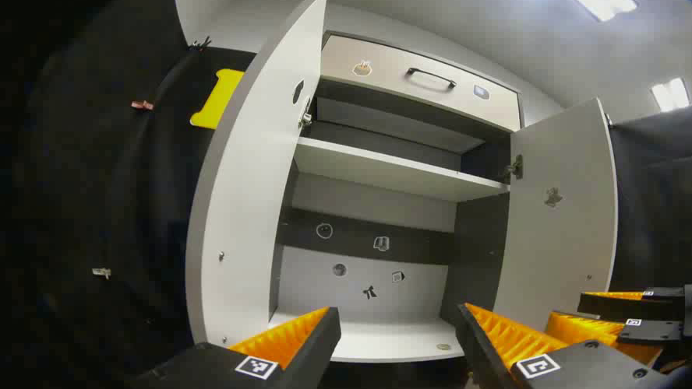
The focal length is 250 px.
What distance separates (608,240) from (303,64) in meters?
0.517

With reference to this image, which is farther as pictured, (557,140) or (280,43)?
(557,140)

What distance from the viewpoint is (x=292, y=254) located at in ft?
2.195

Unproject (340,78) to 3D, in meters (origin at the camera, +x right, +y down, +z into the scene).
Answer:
(-0.021, -0.267, 0.457)

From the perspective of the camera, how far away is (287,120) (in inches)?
13.08

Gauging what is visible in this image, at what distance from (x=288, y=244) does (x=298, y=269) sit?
83mm

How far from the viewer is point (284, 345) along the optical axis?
0.101m

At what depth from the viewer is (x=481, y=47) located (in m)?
1.572

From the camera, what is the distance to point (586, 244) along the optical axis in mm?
234

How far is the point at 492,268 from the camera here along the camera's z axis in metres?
0.466

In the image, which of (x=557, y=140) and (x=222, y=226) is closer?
(x=222, y=226)

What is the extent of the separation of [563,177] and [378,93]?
0.410 metres

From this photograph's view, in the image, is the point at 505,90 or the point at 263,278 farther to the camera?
the point at 505,90

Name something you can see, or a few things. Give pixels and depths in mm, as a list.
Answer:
- shoe cabinet (398, 176): 536 mm
- dark handle (431, 77): 482 mm

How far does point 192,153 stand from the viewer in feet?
2.497

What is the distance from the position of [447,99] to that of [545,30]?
184.2 centimetres

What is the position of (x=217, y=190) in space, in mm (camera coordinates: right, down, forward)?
(-100, -3, 173)

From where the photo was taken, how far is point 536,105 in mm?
1681
